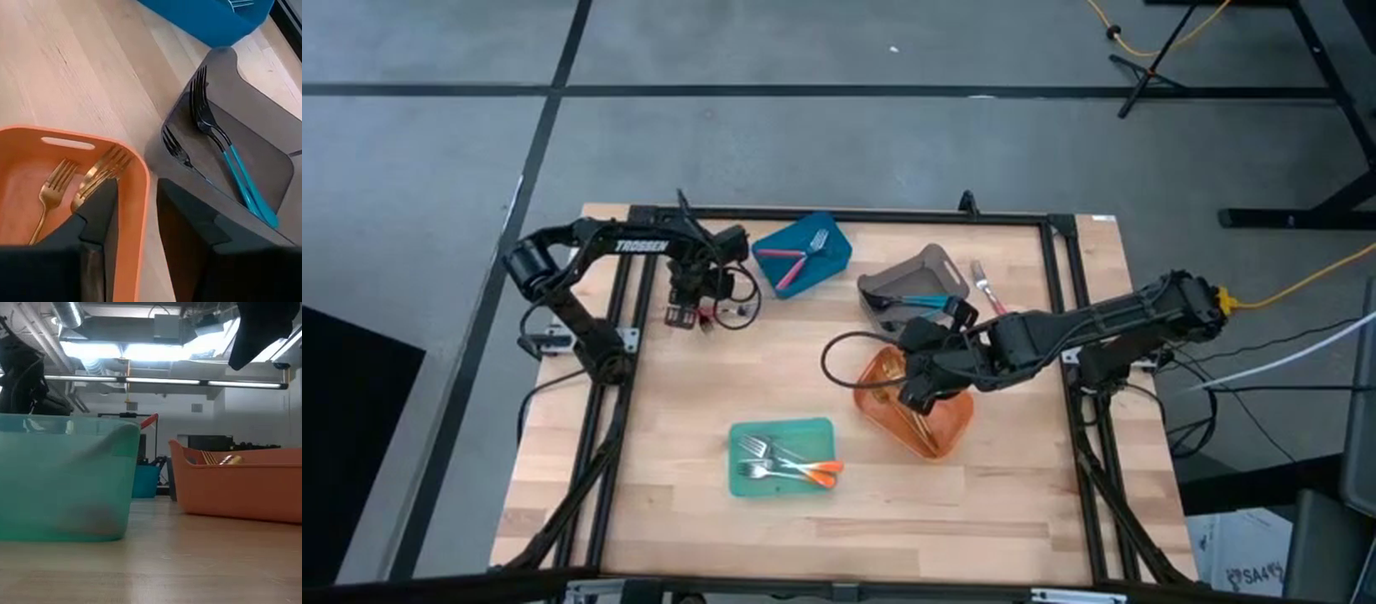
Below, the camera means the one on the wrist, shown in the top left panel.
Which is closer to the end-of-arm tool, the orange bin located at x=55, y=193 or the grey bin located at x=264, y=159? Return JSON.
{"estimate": "orange bin"}
